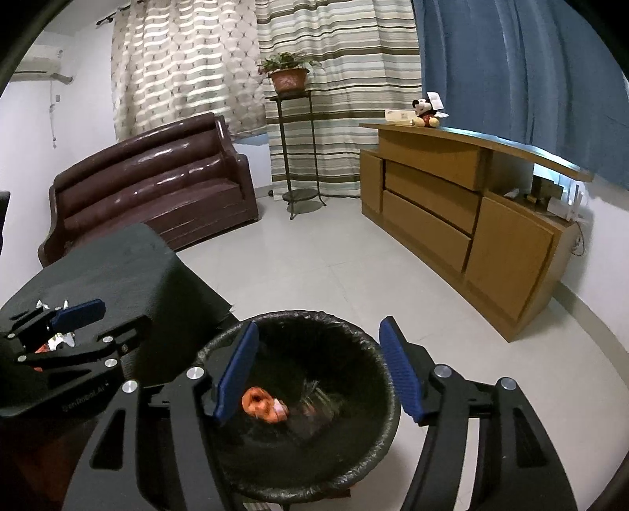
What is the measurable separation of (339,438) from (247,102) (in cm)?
236.6

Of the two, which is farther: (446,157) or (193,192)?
(193,192)

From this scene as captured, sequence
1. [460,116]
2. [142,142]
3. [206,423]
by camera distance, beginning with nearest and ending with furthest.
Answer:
[206,423]
[460,116]
[142,142]

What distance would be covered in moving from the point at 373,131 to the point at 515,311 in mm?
1548

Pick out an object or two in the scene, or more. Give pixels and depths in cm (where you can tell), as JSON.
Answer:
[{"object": "plush toy", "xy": [427, 112], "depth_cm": 96.1}, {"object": "orange wrapper", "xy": [262, 405], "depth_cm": 26.4}, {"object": "blue drape", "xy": [511, 79]}]

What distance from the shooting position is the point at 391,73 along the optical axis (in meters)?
1.300

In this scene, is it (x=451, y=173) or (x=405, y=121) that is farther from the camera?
(x=405, y=121)

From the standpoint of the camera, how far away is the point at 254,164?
6.948 ft

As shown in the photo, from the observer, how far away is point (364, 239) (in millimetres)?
1427

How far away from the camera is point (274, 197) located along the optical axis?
2.218 meters

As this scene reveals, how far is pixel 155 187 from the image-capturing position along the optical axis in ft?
5.200

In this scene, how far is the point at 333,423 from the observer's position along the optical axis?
0.278 m

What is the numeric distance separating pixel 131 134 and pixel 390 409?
2.640 metres

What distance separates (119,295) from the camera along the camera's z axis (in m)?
0.212

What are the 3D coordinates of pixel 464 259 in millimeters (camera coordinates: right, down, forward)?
(597, -22, 859)

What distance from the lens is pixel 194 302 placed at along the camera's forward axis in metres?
0.287

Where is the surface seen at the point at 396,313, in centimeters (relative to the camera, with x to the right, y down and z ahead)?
(31.3, 19.8, 92.3)

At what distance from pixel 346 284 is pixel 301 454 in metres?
0.920
